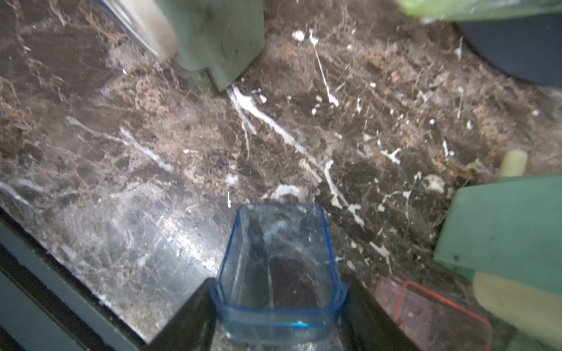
From the lens, the surface at (240,106) is about 14.4 cm away.
Out of the surface at (470,165) and the surface at (209,282), the one further from the camera is the surface at (470,165).
The camera is separated from the surface at (280,37) by 15.4 cm.
